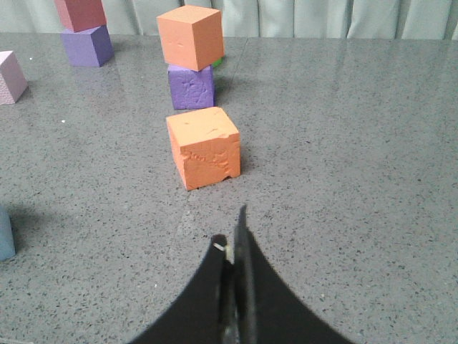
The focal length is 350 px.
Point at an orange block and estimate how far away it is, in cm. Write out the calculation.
Position in the image: (204, 135)
Endpoints: (198, 110), (214, 182)
Size in the image = √((214 - 198)² + (182 - 110)²) = 74 px
Actual size ≈ 8.0 cm
Depth = focal length × actual size / size in the image = 350 × 8.0 / 74 = 37.8 cm
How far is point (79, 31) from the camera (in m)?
0.61
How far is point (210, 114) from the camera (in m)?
0.38
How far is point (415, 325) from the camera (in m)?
0.26
